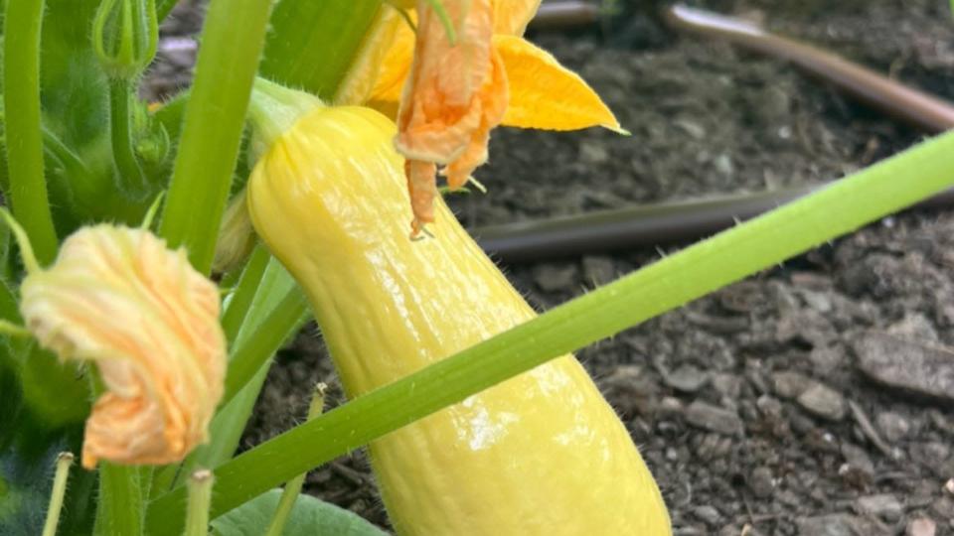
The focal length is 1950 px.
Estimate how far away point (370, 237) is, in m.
0.47
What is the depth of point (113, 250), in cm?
37.5
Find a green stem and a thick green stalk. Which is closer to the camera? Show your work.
Green stem: pixel (124, 139), depth ≈ 47.4 cm
Thick green stalk: pixel (248, 393), depth ≈ 58.4 cm
Depths: 47.4 < 58.4
Closer to the camera: green stem
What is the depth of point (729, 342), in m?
0.75
